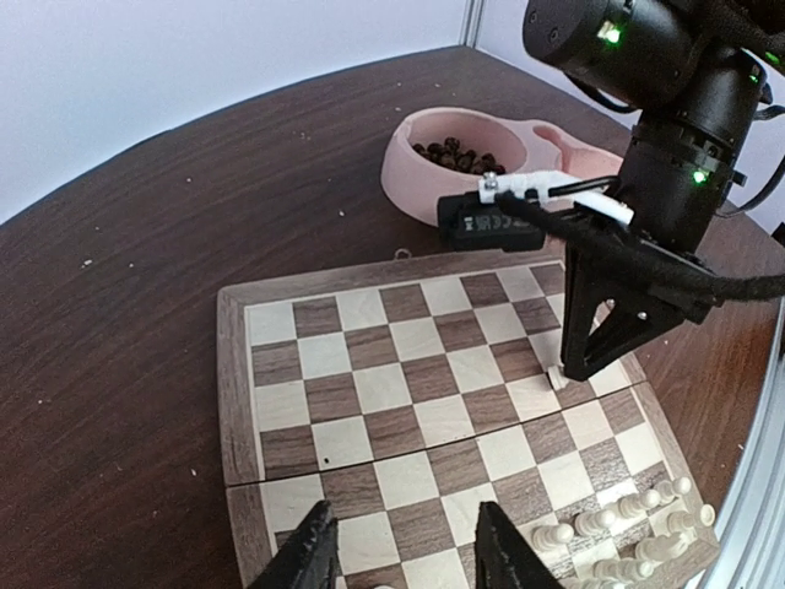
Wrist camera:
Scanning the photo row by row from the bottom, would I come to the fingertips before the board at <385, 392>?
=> yes
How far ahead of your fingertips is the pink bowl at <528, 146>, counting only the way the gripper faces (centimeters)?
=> 35.6
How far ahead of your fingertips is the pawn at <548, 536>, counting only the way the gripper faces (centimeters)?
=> 5.8
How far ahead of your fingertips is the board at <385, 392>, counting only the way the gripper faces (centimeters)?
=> 14.0
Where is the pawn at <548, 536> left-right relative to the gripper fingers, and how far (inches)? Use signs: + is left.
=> -3.0
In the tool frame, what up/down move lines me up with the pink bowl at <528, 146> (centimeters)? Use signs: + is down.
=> -7.6
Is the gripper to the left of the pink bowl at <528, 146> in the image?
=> yes
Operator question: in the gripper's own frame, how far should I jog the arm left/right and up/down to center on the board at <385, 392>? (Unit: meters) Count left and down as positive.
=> [+0.013, +0.061]
